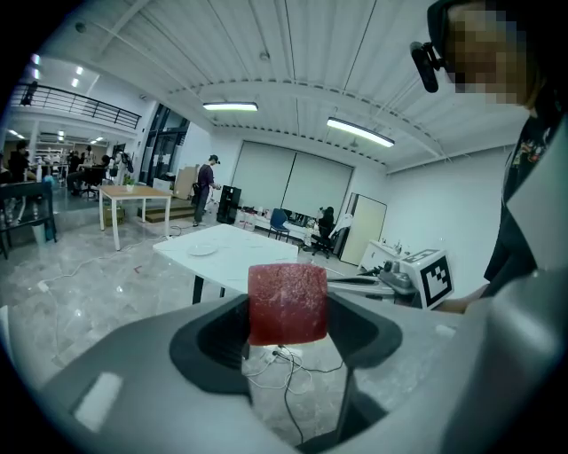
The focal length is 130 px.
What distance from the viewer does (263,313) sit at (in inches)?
3.71

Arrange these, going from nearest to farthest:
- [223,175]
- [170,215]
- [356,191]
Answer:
[170,215], [356,191], [223,175]

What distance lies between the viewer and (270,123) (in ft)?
9.913

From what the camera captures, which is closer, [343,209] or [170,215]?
[170,215]

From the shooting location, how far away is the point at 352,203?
3357 mm

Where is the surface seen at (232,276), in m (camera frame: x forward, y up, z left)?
(0.524, -0.211, 0.218)

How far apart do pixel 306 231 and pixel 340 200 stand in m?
1.413

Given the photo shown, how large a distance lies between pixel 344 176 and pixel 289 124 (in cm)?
210.3

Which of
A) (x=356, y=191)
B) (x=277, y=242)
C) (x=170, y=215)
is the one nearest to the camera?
(x=277, y=242)

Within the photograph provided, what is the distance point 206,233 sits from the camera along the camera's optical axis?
2.820 feet

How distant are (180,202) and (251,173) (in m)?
2.450

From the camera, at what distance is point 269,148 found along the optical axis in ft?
12.502

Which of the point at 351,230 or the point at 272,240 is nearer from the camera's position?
the point at 272,240

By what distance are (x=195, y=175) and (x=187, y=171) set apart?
0.415m

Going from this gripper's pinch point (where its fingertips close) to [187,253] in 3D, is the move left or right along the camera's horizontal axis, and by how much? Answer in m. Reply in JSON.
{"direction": "left", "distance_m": 0.483}

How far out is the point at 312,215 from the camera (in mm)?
3979

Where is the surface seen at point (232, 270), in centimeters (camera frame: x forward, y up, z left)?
(56.4, -19.7, 23.3)

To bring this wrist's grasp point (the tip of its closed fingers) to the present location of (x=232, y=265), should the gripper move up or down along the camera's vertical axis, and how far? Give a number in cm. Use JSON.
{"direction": "down", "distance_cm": 13.4}

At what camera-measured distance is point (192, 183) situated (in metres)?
3.968

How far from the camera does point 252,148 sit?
3.877 meters

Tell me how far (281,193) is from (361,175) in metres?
2.411

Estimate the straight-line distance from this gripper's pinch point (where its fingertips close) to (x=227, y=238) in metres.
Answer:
0.872

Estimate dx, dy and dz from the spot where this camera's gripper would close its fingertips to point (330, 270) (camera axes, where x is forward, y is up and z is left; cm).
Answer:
(250.7, -85.4, -93.8)

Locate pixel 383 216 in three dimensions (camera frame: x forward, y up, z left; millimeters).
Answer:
(3084, 254, -2630)

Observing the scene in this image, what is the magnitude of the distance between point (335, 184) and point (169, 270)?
13.611ft

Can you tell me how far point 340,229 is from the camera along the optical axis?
2.987 meters

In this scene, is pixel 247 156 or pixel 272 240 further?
pixel 247 156
